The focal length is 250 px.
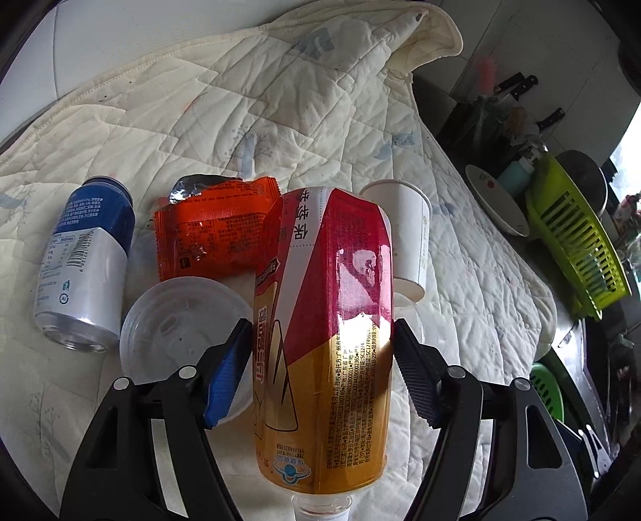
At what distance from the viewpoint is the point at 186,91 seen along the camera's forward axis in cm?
17.5

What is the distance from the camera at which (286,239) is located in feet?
0.338

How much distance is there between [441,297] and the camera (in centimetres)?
22.5

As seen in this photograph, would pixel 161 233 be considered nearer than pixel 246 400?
No

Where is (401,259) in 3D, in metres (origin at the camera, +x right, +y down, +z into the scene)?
(0.053, 0.001, 0.162)

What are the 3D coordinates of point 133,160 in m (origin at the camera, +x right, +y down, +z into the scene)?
(-0.178, -0.092, 0.168)

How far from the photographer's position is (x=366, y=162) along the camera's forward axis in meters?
0.297

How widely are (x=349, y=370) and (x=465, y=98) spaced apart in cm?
64.9

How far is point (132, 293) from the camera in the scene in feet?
0.463

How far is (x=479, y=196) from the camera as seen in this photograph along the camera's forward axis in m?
0.347

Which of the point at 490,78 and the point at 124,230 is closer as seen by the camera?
the point at 124,230

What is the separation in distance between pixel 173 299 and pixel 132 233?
0.062 m

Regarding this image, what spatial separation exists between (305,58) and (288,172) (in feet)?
0.435

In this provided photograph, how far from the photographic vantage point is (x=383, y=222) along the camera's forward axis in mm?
118

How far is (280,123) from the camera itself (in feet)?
0.732

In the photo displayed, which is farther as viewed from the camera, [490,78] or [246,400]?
[490,78]

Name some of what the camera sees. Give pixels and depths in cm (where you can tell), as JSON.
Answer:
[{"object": "clear plastic lid", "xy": [184, 317]}, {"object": "quilted cloth", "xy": [281, 100], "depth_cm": 21.3}, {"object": "orange snack wrapper", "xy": [216, 233], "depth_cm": 17.0}, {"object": "white paper cup", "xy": [409, 237], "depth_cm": 17.1}]

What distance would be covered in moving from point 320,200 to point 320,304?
1.78 inches
